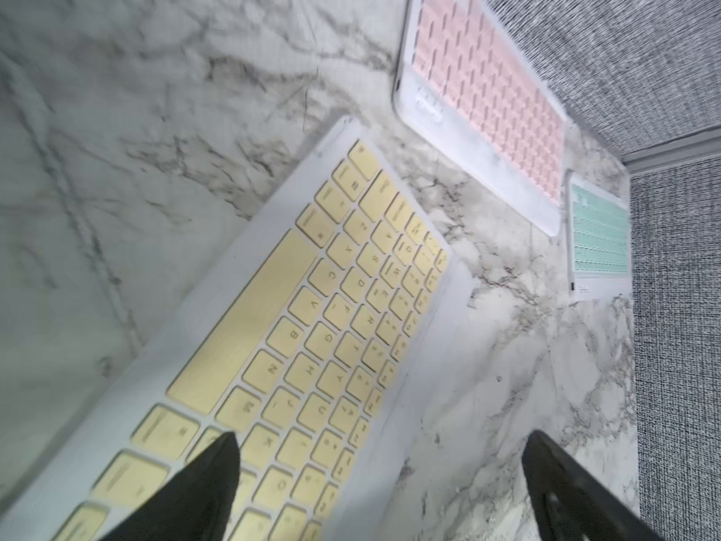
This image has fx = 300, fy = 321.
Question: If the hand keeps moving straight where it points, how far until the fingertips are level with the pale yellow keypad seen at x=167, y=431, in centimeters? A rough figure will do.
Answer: 2 centimeters

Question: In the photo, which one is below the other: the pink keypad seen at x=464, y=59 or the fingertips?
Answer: The fingertips

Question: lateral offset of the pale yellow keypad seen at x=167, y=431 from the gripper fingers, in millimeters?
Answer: Left by 82 millimeters

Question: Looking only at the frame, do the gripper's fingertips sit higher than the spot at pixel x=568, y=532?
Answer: Yes

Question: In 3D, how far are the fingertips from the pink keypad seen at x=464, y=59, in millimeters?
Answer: 274 millimeters

